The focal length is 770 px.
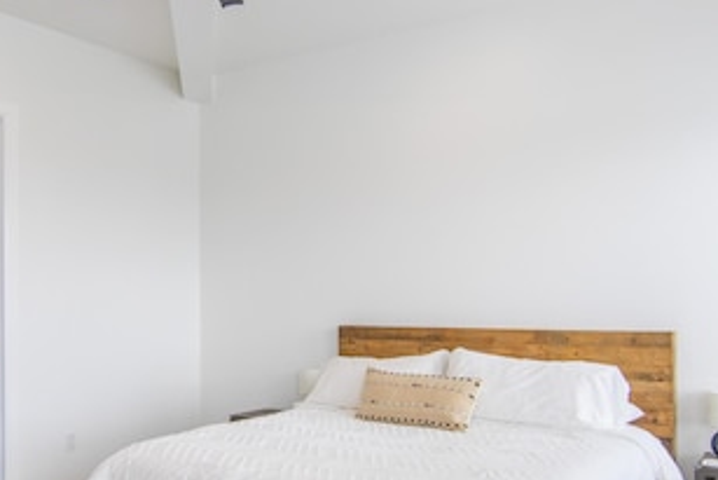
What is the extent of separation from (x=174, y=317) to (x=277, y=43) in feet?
6.62

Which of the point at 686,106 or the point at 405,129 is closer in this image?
the point at 686,106

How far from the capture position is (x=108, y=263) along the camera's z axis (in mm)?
4937

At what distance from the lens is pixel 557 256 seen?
4.31 meters

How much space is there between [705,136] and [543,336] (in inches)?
49.8

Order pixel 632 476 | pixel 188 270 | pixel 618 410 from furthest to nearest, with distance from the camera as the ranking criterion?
pixel 188 270 > pixel 618 410 > pixel 632 476

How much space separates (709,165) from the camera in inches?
156

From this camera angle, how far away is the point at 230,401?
543 centimetres

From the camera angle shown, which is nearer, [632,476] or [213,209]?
[632,476]

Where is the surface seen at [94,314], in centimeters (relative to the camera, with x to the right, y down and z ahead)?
(-170, 48, 481)

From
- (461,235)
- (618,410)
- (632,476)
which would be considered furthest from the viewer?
(461,235)

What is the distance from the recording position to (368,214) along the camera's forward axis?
497 centimetres

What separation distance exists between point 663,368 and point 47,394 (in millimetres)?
3442

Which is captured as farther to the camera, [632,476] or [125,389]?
[125,389]

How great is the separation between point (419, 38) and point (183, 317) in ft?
8.22

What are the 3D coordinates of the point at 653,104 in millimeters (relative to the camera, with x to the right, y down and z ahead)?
(1500, -685, 4140)

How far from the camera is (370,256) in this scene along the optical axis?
4.94 m

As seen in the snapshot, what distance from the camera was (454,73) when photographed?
472cm

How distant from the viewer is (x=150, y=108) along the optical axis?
5346mm

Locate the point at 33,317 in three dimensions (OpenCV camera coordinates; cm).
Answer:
(-194, 46, 442)

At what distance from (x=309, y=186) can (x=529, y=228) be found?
5.08ft

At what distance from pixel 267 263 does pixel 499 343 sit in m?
1.79

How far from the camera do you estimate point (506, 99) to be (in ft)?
14.9
